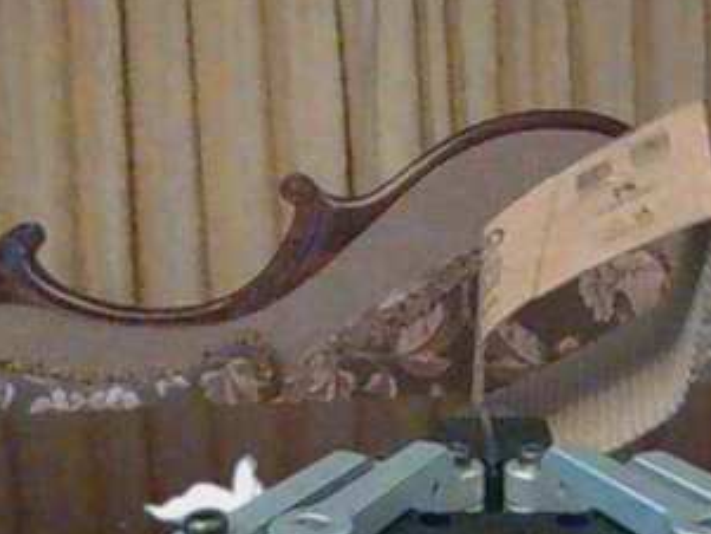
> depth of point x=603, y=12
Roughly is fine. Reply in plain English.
Maybe 8 feet.
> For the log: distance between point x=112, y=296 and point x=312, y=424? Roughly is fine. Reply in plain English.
Approximately 6 feet.
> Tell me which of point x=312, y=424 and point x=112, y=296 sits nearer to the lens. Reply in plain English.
Should be point x=312, y=424.
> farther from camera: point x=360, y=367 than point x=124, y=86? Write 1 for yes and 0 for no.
0
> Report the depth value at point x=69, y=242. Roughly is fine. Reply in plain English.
It's 8 feet away.
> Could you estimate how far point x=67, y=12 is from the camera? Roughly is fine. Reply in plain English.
Maybe 8 feet.
